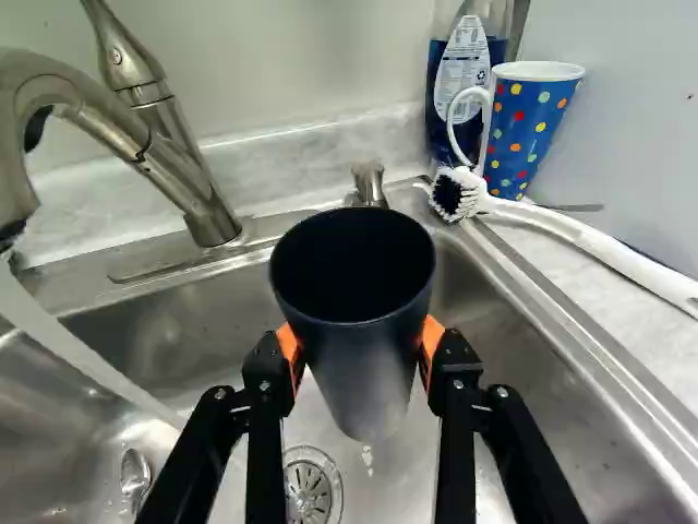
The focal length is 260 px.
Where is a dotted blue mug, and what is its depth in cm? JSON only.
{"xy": [527, 103], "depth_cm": 25.5}
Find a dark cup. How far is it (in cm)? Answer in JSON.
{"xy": [352, 270], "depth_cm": 14.4}
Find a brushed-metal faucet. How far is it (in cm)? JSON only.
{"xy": [146, 133], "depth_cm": 17.9}
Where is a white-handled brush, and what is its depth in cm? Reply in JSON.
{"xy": [466, 190], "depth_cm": 29.3}
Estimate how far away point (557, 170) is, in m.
0.314
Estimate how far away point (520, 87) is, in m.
0.250
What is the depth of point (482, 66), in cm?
29.8
